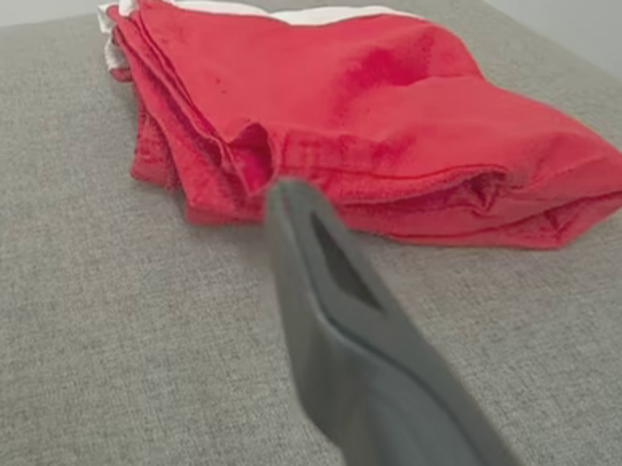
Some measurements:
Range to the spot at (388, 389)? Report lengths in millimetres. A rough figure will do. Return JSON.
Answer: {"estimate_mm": 82}
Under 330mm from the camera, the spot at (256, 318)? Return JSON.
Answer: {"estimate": true}
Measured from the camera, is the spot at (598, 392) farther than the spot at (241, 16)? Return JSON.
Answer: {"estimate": false}
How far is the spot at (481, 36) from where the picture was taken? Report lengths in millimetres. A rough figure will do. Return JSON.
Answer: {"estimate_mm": 448}
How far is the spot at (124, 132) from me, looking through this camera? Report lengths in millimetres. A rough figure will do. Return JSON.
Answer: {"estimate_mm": 325}
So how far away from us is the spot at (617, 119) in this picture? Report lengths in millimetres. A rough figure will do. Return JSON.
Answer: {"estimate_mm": 378}
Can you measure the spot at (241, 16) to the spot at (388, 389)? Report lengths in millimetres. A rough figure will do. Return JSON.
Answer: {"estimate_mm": 282}
